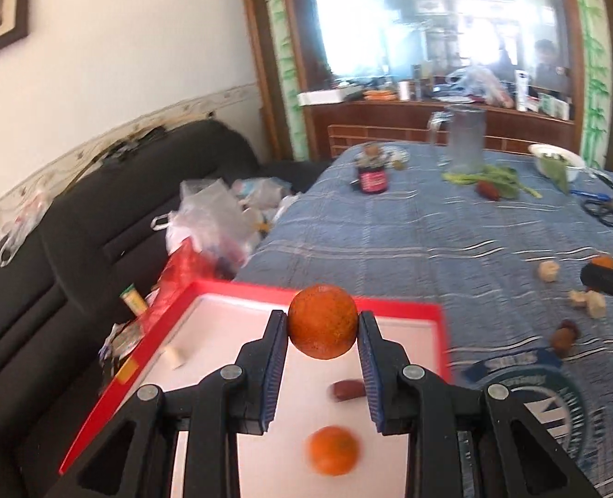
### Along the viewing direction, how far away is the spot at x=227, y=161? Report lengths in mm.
1212

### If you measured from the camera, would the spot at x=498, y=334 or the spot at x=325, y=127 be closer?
spot at x=498, y=334

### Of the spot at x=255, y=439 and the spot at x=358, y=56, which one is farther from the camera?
spot at x=358, y=56

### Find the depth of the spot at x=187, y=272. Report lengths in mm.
663

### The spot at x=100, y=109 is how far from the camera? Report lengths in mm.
859

